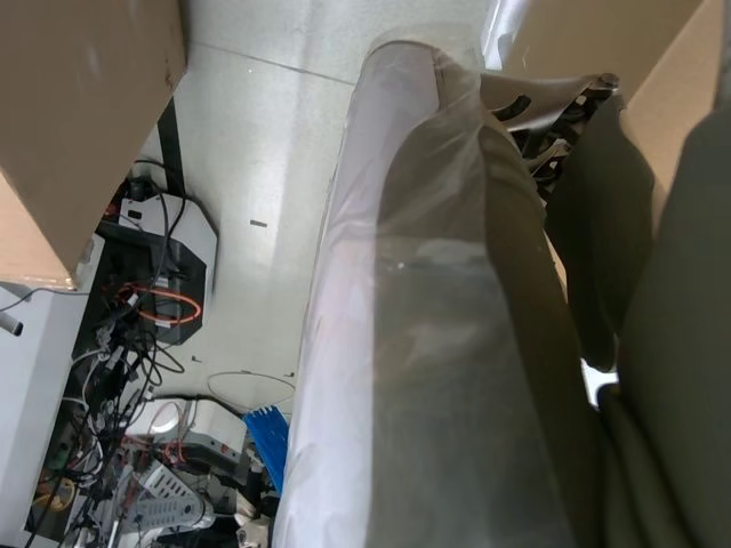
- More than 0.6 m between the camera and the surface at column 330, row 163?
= Yes
